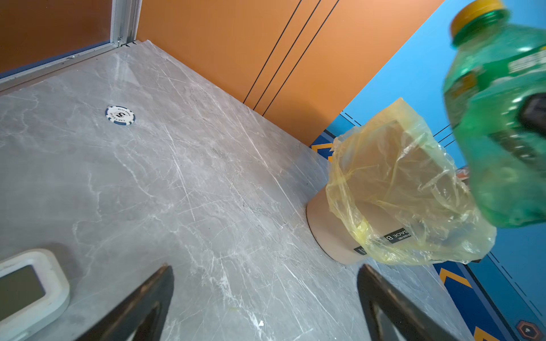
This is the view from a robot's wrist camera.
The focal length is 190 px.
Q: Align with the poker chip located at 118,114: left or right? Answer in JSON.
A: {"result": "left"}
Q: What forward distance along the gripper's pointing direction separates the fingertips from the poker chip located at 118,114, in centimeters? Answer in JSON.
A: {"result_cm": 26.0}
